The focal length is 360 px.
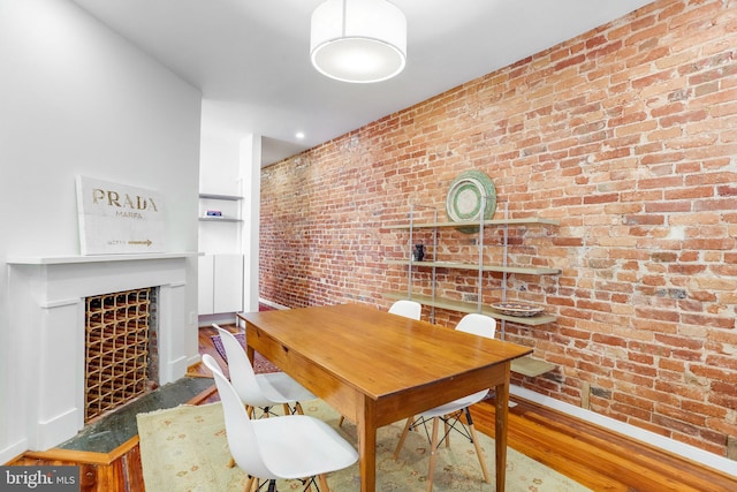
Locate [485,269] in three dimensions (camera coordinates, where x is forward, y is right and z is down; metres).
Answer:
(2.82, 0.92, 0.18)

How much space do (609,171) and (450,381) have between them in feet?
6.31

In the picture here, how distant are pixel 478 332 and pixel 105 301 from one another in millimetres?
2654

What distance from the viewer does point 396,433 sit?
93.3 inches

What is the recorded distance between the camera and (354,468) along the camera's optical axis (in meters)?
1.99

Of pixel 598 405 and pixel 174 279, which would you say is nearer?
pixel 598 405

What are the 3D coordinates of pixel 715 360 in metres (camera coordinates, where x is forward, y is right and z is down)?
(2.00, 1.93, 0.63)

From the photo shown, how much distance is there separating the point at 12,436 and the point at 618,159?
158 inches

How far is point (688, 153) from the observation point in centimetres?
209

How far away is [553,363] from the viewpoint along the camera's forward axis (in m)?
2.68

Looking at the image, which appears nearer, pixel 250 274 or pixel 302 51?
pixel 302 51

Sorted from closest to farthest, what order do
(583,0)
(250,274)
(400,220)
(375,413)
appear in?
(375,413), (583,0), (400,220), (250,274)

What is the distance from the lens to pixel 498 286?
3.06 meters

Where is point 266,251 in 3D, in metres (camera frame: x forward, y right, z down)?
(6.88, -1.95, 0.11)

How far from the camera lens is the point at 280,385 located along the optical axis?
2.03 m

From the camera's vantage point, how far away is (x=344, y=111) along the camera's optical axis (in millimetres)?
4051

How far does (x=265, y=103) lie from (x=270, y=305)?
12.4ft

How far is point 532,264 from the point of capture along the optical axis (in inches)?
110

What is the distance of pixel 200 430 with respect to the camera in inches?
93.0

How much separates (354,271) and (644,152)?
3210 millimetres

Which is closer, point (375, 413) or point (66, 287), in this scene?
point (375, 413)

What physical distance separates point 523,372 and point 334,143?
380cm

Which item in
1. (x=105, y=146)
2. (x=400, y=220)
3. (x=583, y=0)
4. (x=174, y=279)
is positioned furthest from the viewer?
(x=400, y=220)
